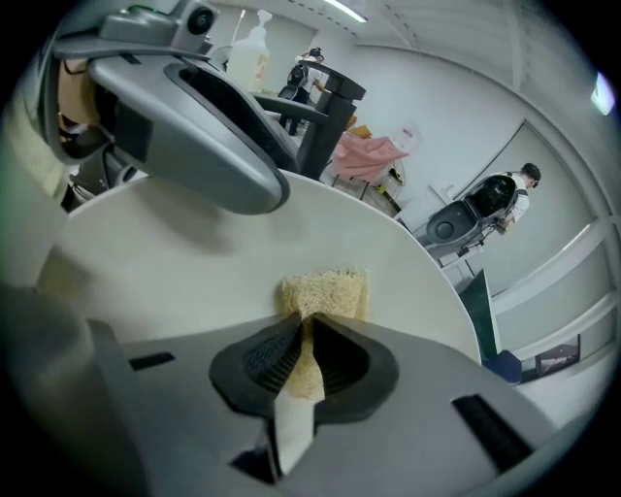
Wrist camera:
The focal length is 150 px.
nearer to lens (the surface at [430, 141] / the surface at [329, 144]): surface at [329, 144]
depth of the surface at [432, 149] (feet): 5.3
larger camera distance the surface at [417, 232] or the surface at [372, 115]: surface at [372, 115]
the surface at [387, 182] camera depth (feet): 7.8
